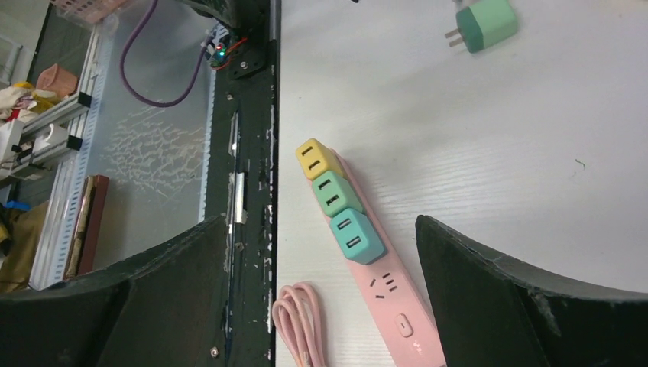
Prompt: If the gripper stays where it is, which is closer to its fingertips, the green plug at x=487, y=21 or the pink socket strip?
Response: the pink socket strip

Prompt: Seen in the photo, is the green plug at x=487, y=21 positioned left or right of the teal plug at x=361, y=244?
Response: right

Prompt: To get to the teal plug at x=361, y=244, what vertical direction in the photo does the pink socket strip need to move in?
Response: up

